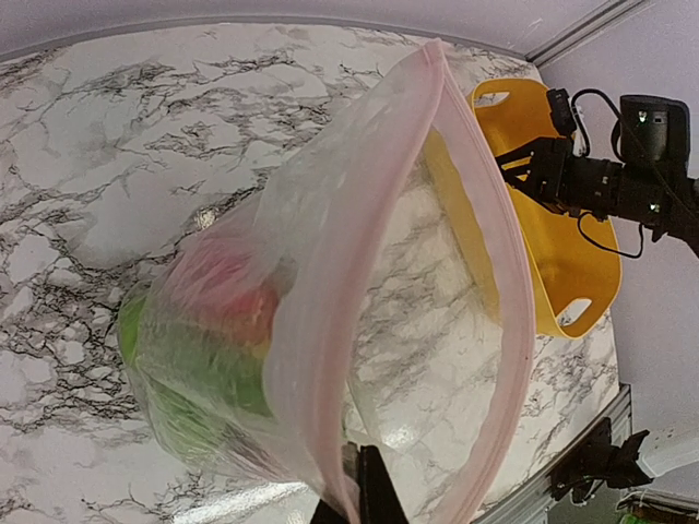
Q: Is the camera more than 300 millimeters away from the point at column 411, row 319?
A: Yes
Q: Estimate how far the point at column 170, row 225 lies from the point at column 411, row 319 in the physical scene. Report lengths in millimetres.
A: 270
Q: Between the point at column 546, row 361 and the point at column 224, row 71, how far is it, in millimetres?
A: 587
